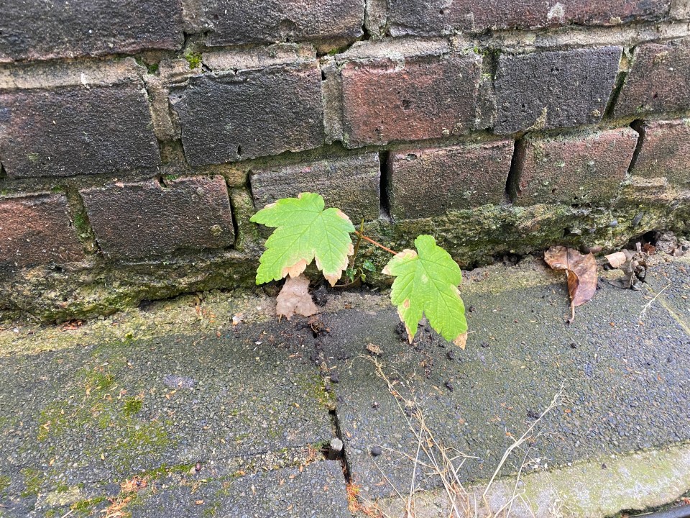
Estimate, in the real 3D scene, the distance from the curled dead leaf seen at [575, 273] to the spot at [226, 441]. It's about 30.3 centimetres.
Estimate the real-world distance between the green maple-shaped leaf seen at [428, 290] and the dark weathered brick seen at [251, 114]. Approximately 16.3 centimetres.
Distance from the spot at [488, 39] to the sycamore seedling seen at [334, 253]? It's about 17.7 centimetres.
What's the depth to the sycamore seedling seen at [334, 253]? Its depth is about 37.3 centimetres.
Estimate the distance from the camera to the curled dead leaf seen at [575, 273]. Close to 46.9 centimetres.
